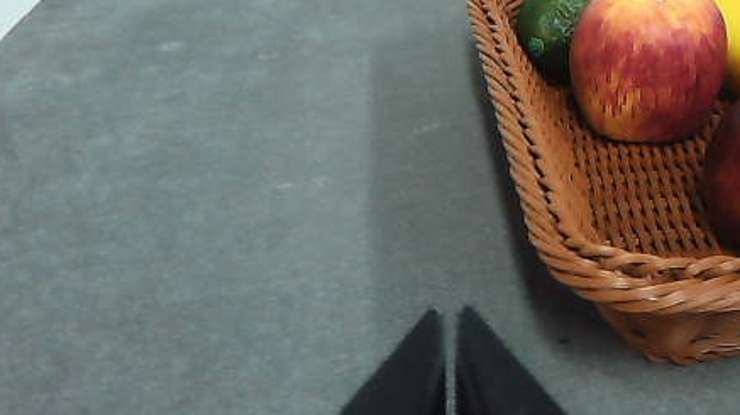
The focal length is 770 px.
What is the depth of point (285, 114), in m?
0.43
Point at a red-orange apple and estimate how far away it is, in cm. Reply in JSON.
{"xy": [651, 39], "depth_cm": 32.2}
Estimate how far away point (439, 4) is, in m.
0.56
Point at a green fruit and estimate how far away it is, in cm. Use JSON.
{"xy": [552, 5], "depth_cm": 38.9}
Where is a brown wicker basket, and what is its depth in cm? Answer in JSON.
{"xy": [613, 209], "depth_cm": 32.1}
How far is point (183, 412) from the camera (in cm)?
26.3
